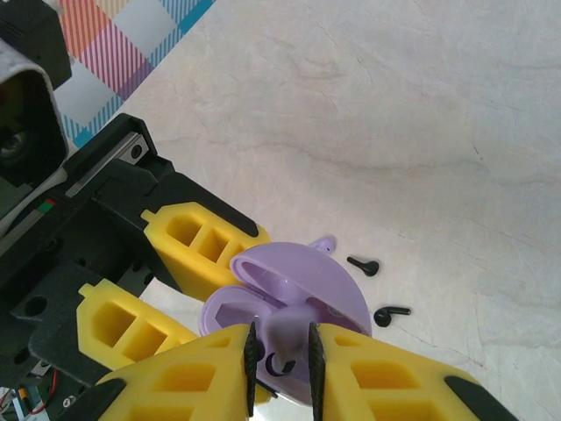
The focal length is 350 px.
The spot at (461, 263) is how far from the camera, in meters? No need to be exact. Looks like 0.31 m.
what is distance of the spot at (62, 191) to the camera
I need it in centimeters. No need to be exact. It's 12 cm away.
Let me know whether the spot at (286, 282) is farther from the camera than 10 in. No
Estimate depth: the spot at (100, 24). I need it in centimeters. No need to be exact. About 57 cm from the camera.
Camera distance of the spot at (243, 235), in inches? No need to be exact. 5 in from the camera.
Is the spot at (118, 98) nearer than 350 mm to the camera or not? No
